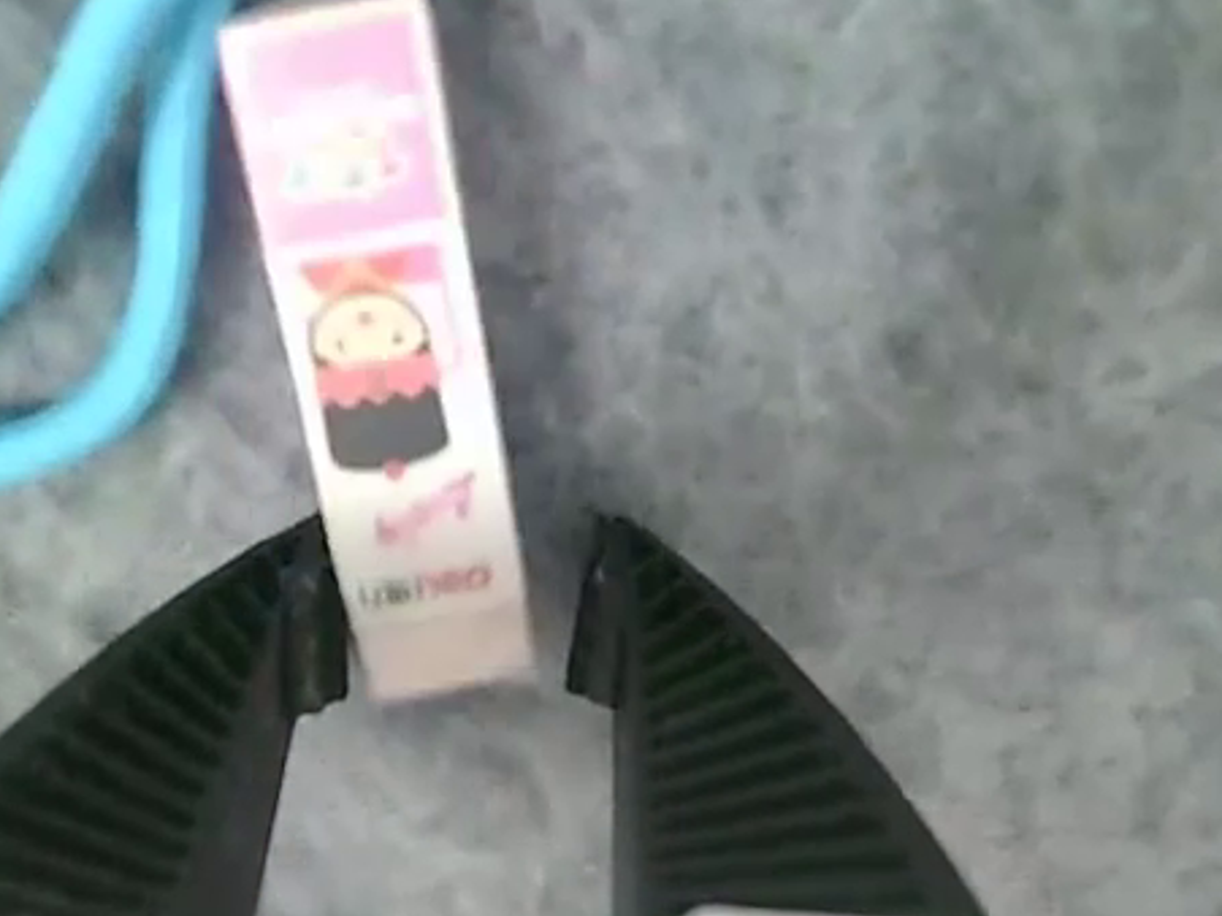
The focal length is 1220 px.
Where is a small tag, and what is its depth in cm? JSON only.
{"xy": [331, 79], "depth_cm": 9.4}
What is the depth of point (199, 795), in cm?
9.2
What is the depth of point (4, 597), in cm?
12.4
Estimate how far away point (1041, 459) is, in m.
0.12
